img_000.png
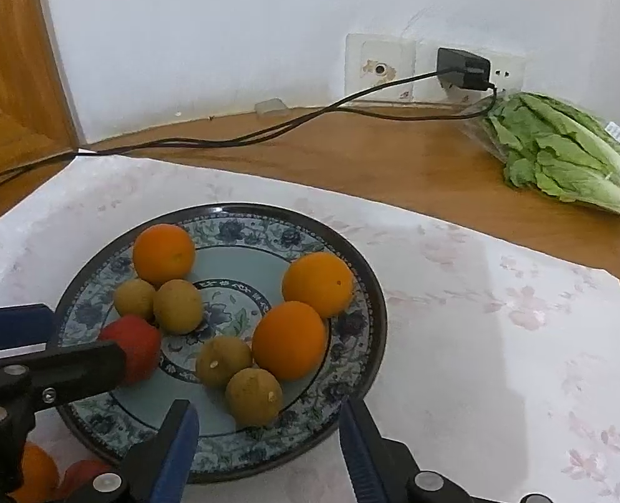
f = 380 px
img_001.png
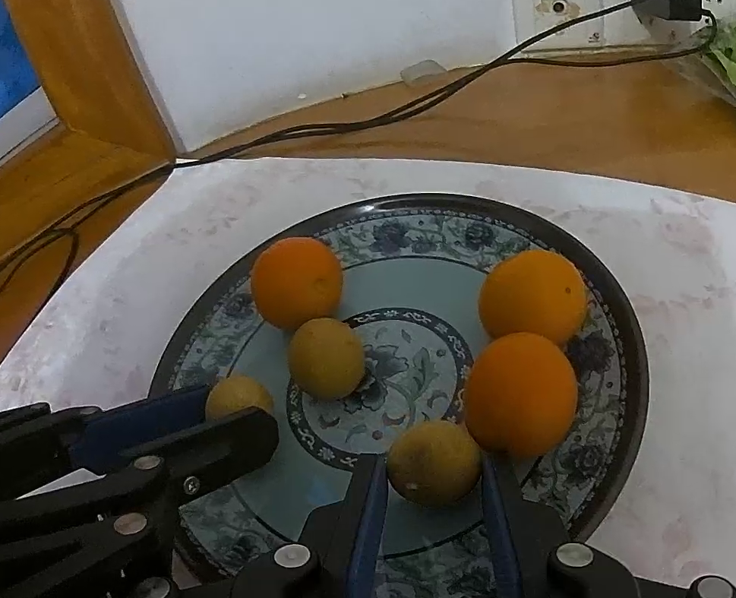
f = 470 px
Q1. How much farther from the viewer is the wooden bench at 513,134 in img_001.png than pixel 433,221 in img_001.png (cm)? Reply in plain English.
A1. Subtracting the depth of pixel 433,221 in img_001.png from that of the wooden bench at 513,134 in img_001.png gives 7.9 centimeters.

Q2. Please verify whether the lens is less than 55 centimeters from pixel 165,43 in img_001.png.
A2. Yes.

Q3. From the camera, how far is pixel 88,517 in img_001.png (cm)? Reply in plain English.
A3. The photo places pixel 88,517 in img_001.png at a depth of 7.8 centimeters.

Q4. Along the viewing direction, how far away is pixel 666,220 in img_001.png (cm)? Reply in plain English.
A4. Judging by eye, pixel 666,220 in img_001.png is 18.7 centimeters from the camera.

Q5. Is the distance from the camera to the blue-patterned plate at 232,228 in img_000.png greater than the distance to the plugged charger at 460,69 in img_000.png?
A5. No.

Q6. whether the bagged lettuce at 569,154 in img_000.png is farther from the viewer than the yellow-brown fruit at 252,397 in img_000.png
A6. Yes.

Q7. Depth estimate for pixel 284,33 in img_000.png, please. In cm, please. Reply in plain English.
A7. Looking through the camera, pixel 284,33 in img_000.png is about 39.6 centimeters away.

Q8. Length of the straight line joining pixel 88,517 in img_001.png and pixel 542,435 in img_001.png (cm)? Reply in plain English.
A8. The straight-line distance between pixel 88,517 in img_001.png and pixel 542,435 in img_001.png is 11.1 centimeters.

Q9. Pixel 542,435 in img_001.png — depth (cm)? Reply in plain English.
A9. Pixel 542,435 in img_001.png lies at roughly 11.2 centimeters from the camera.

